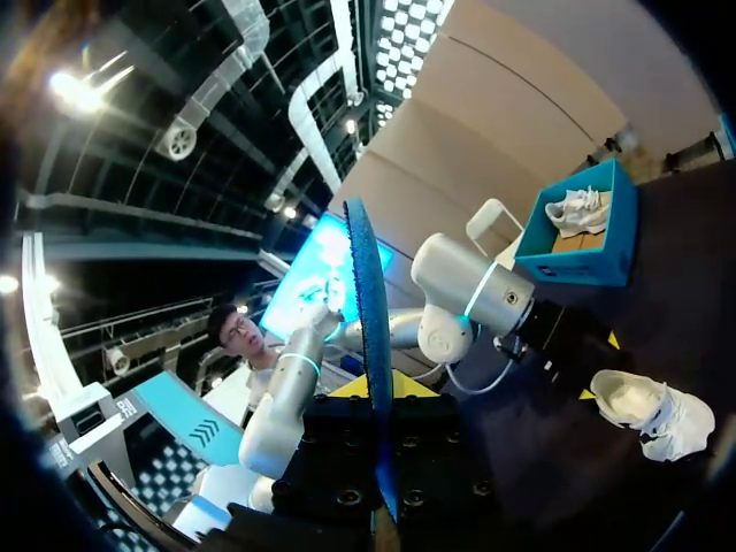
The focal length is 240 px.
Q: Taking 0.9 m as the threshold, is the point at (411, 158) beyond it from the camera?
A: yes
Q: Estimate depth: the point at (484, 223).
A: roughly 1.81 m
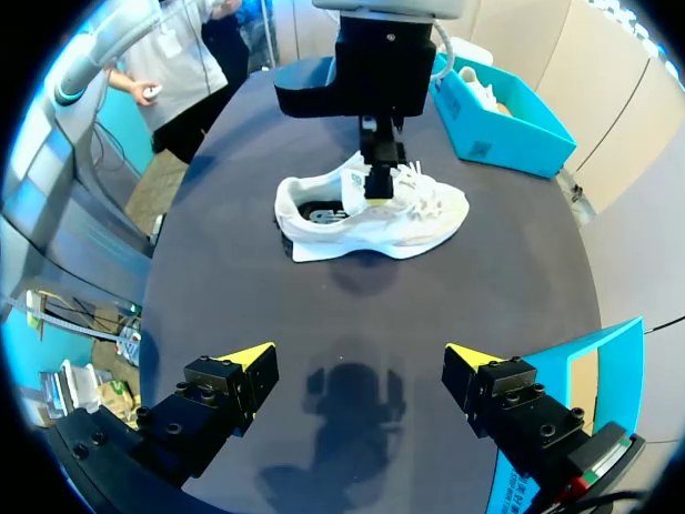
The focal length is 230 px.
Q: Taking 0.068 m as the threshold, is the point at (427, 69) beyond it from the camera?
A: yes
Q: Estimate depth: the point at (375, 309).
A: roughly 0.32 m
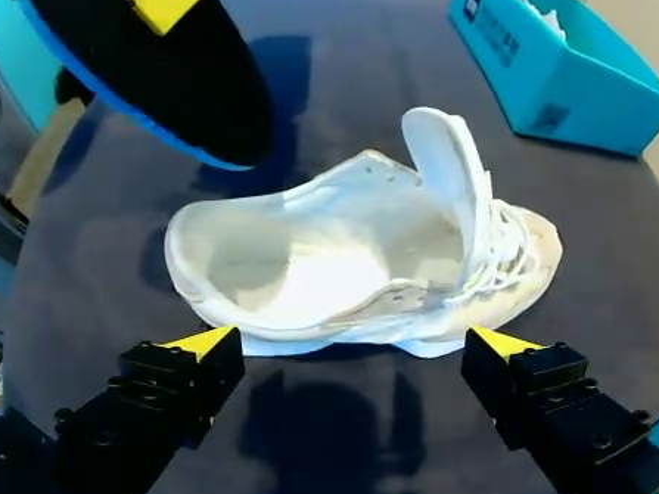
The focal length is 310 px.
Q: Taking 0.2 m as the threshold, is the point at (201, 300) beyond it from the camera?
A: no
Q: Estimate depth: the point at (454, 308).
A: roughly 0.18 m
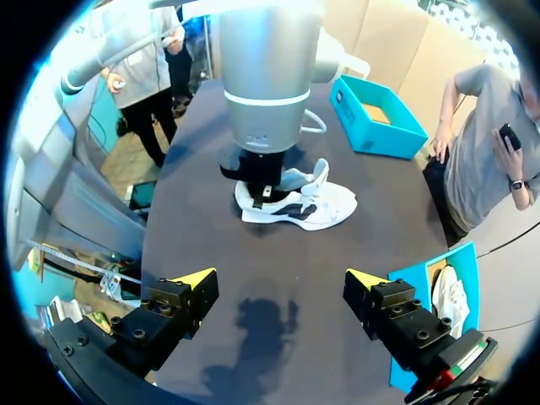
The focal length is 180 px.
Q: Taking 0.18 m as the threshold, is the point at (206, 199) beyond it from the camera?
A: yes
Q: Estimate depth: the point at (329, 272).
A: roughly 0.38 m
